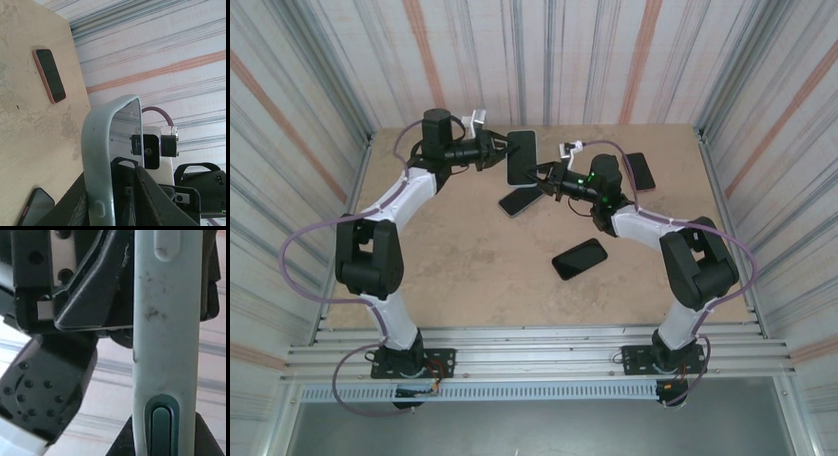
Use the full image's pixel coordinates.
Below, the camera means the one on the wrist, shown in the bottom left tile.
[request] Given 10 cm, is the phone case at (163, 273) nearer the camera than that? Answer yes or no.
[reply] Yes
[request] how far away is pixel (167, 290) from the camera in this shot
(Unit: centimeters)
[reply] 6.7
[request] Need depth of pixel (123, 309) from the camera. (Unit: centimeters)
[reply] 16.1
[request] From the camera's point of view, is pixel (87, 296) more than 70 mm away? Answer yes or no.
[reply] Yes
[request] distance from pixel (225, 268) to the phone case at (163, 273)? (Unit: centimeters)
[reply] 62.6
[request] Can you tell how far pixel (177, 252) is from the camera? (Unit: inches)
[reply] 2.6
